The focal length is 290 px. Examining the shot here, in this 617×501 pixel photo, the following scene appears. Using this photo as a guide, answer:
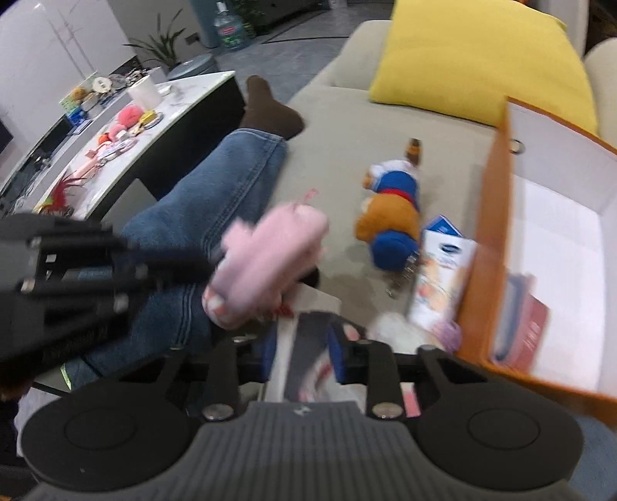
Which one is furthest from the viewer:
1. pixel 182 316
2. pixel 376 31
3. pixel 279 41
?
pixel 279 41

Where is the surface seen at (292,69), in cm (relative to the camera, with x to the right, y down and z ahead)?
(-14.8, -146.4, 183.5)

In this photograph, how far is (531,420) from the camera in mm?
44

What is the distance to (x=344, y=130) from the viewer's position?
0.429 metres

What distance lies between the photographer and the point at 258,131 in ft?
1.355

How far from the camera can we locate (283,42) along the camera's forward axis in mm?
2348

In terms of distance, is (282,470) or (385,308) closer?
(282,470)

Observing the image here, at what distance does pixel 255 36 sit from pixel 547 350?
4.027m

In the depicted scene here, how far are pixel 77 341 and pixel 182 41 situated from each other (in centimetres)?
378.1

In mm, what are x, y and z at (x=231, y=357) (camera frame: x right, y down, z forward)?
(-24, 29, 82)

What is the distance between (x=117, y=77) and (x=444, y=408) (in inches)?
131.36

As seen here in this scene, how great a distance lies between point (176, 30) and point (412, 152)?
3470mm

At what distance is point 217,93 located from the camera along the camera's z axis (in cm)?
80.2

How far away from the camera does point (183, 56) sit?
2.512 m

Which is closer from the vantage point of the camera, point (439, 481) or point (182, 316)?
point (439, 481)

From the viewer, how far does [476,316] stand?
0.173 m

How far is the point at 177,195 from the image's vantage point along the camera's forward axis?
0.982 feet

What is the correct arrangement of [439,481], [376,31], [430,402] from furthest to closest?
[376,31] > [430,402] > [439,481]

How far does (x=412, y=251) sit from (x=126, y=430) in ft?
0.802

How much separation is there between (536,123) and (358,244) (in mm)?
264

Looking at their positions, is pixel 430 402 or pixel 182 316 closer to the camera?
pixel 430 402

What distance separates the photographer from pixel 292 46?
219.8 cm

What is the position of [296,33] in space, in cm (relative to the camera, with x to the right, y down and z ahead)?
(-16.8, -251.7, 244.7)
